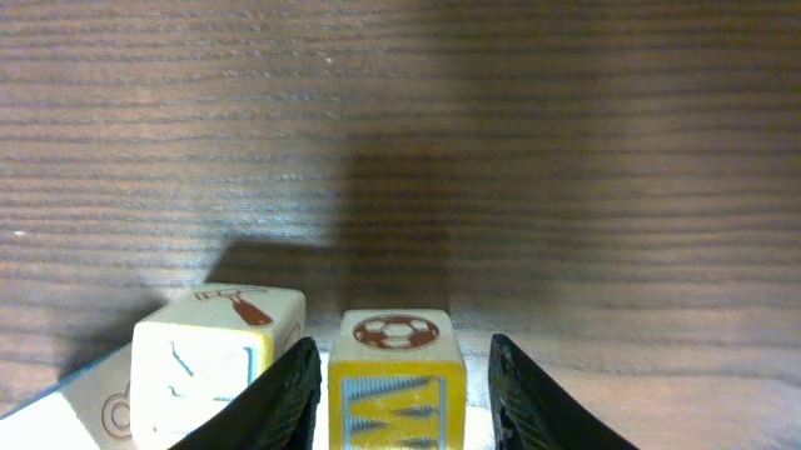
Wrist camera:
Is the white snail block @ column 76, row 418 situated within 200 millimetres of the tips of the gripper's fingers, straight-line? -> Yes.
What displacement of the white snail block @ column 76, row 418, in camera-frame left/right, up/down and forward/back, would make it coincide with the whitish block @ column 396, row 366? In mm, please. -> Right by 70 millimetres, then up by 12 millimetres, then back by 2 millimetres.
